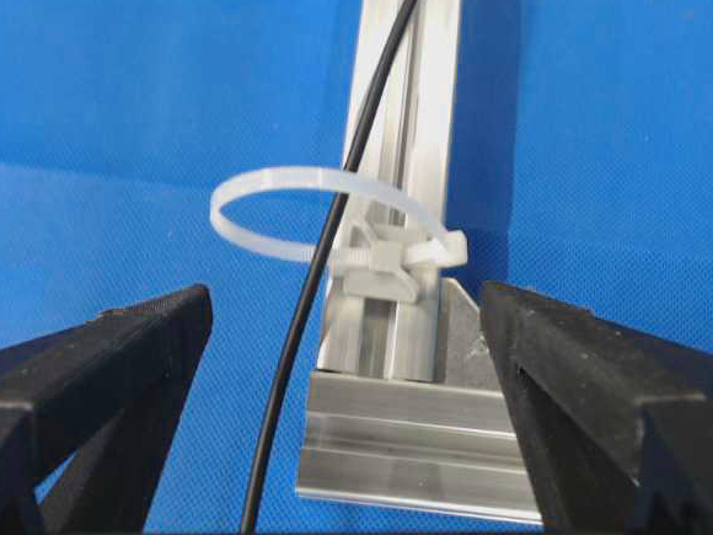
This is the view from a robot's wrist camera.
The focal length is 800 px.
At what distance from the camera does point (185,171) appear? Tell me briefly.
0.256 meters, roughly.
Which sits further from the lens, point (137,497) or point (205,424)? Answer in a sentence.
Point (205,424) is further away.
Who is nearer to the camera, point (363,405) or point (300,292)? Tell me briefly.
Going with point (363,405).
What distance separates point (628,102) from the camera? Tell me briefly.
About 0.260 meters from the camera.
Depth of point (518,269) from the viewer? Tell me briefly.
Estimated at 0.240 meters.
